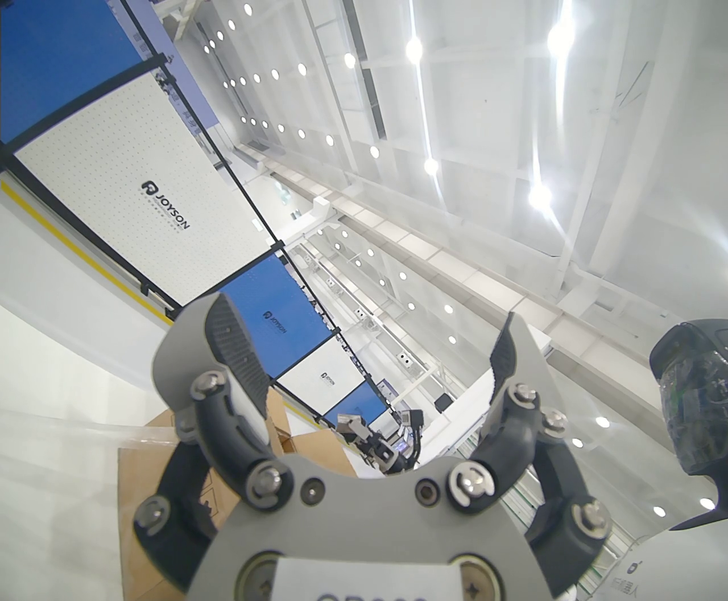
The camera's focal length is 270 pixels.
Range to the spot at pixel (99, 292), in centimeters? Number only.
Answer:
164.3
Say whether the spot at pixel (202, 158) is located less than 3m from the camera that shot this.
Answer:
Yes.
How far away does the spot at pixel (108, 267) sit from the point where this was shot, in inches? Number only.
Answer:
74.0
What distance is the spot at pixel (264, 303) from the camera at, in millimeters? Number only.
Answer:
2807
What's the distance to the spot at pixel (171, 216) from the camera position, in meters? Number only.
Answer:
1.973
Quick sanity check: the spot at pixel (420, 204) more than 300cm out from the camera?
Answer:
Yes.
